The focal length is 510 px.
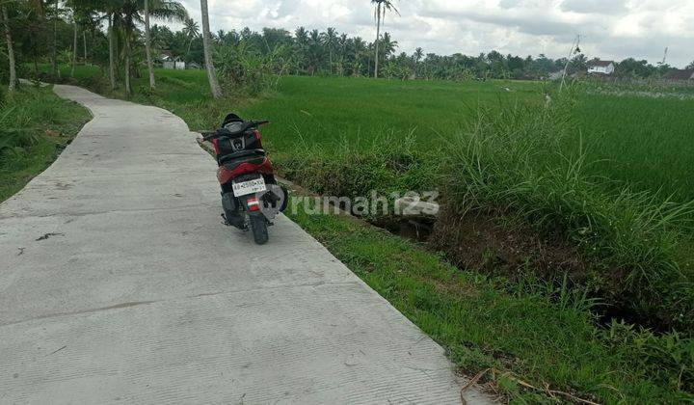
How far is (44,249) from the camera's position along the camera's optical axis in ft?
11.2

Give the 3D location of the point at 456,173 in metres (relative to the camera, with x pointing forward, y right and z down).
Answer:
(4.34, 0.94, -0.25)

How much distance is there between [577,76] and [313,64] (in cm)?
5731

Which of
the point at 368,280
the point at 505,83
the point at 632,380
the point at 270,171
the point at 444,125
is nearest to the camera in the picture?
the point at 632,380

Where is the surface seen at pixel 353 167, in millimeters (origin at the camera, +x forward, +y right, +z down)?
(5566, 69, -386)

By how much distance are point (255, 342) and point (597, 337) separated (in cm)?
192

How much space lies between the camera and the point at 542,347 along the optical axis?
252 cm

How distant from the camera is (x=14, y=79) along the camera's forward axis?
15.5 meters

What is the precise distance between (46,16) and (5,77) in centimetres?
480

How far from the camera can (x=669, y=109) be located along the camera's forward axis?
11.1 meters

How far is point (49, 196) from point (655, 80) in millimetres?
35795

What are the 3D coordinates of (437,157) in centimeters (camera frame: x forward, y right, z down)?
(516, 92, -46)

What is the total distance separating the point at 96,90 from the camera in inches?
999

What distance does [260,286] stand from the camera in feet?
9.65

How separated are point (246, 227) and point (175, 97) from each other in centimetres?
1634

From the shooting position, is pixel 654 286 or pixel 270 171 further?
pixel 270 171

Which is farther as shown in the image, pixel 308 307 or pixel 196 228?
pixel 196 228

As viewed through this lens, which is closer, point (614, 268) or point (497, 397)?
point (497, 397)

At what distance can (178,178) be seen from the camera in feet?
18.9

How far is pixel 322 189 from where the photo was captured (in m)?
5.66

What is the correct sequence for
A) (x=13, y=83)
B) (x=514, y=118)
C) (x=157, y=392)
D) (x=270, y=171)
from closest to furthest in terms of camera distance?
(x=157, y=392) < (x=270, y=171) < (x=514, y=118) < (x=13, y=83)

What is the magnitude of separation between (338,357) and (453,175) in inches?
99.8

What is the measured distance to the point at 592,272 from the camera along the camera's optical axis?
11.0 feet
